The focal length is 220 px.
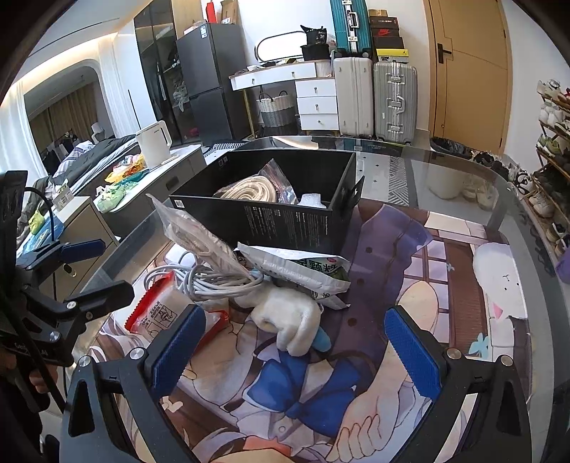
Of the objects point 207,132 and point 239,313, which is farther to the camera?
point 207,132

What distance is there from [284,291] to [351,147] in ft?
1.417

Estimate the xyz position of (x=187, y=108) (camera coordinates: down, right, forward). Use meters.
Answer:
(-1.609, -1.259, 1.918)

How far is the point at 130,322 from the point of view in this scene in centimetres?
12.5

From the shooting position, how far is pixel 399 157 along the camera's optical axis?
418 mm

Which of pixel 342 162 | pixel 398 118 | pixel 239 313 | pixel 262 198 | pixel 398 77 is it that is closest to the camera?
pixel 239 313

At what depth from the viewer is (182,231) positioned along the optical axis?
0.130 m

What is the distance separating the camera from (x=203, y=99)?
170.9 cm

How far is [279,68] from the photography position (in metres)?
1.346

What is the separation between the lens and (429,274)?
18.6 centimetres

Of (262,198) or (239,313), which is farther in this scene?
(262,198)

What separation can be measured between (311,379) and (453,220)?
25.7cm

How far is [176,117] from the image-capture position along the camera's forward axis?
2059 mm

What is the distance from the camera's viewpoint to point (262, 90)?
184.4 cm

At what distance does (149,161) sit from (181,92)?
5.681 feet

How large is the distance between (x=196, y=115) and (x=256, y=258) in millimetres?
2503

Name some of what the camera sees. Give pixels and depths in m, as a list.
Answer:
- white glove (290,319): 0.133 m

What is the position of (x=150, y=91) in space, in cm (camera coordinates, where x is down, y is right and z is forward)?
(-200.5, -187.0, 178.7)
